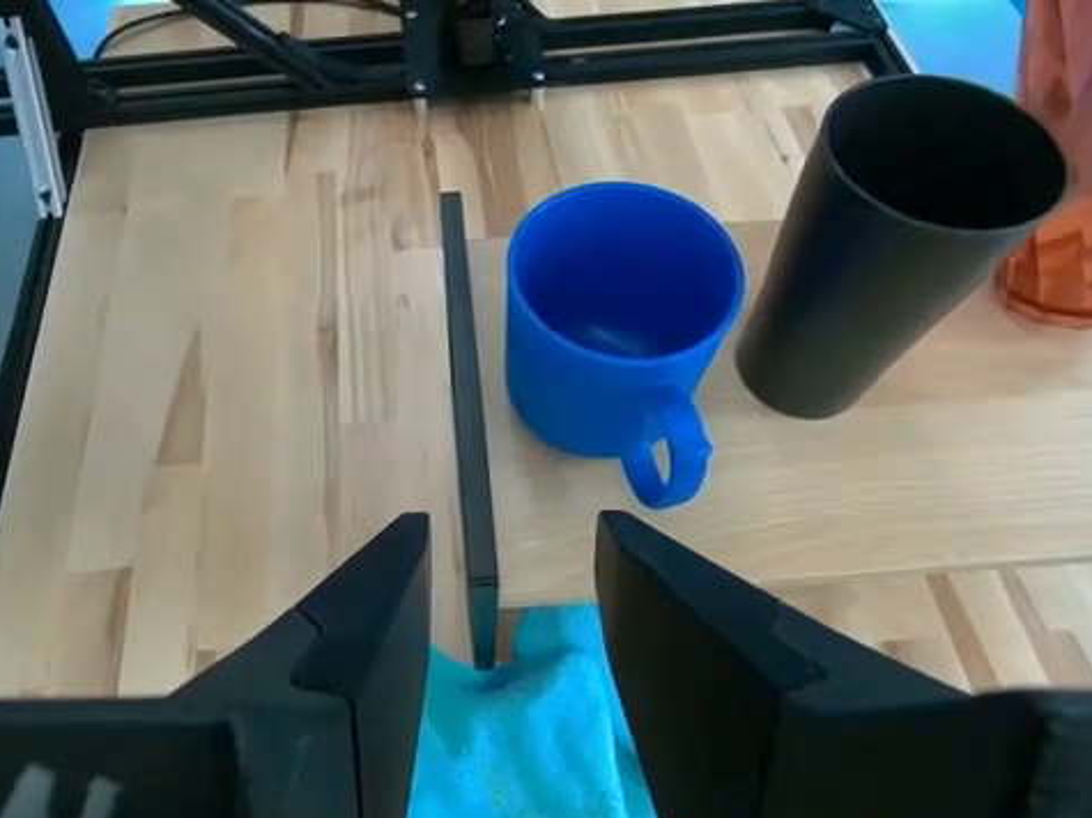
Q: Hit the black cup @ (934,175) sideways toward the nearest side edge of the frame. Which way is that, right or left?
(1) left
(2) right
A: 2
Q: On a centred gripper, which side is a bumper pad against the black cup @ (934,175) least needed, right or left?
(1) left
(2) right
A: 1
